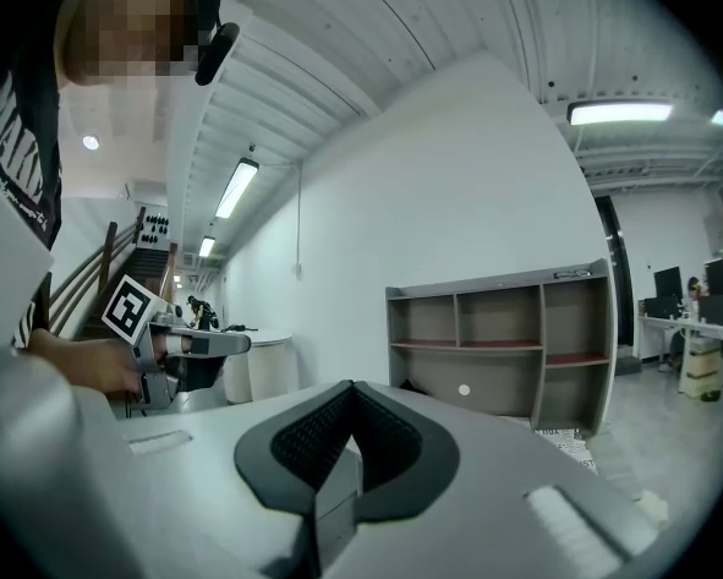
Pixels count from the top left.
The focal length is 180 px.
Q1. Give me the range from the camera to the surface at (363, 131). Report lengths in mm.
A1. 1190 millimetres

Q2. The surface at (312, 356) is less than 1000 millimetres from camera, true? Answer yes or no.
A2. no

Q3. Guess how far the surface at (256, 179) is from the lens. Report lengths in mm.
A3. 1916 millimetres

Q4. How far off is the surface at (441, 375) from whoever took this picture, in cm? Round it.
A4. 78 centimetres

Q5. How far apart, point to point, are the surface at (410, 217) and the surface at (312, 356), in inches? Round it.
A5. 48 inches

